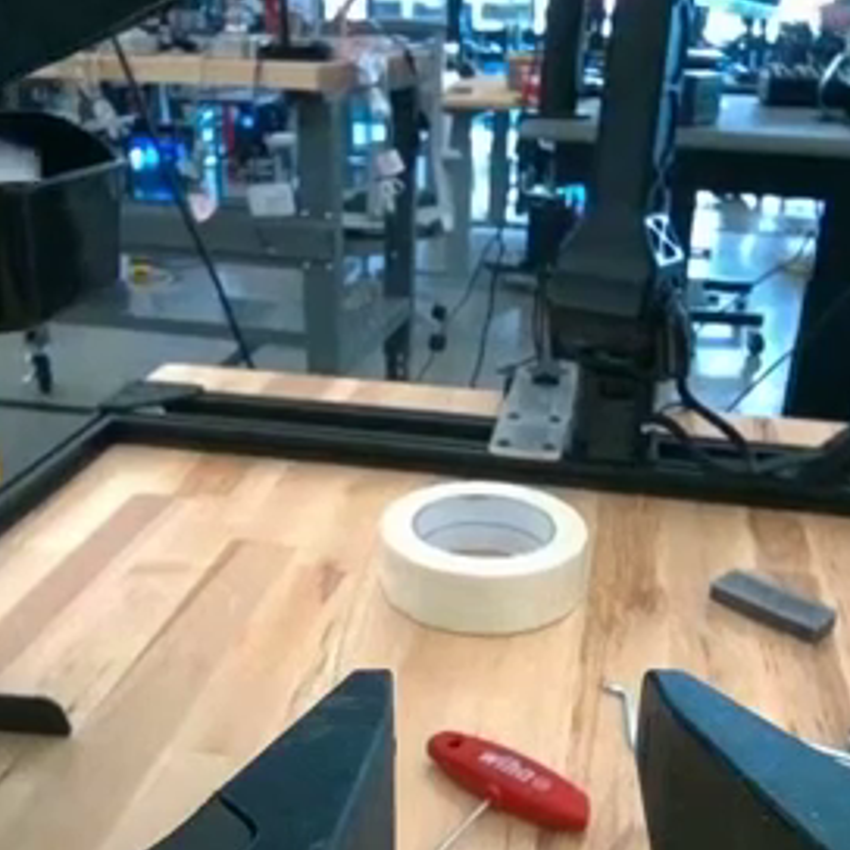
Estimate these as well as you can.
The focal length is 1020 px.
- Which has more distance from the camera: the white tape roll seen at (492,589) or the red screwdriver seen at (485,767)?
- The white tape roll.
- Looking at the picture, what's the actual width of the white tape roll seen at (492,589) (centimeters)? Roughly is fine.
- About 11 centimeters.
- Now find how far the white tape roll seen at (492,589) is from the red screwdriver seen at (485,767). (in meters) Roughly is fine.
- About 0.13 meters.
